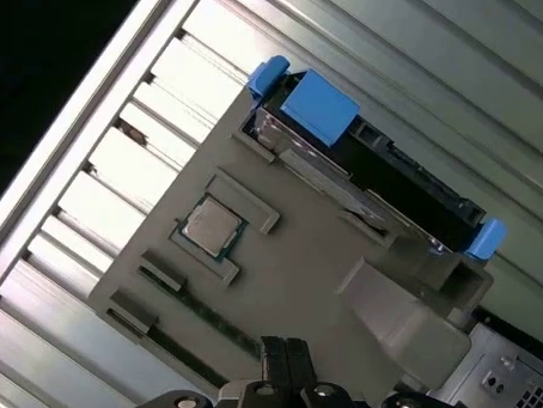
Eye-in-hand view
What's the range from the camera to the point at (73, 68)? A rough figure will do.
109 cm
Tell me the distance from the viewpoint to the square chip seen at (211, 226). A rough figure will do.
33 cm
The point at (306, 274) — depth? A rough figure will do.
34 cm
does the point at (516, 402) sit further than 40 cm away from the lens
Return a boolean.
false
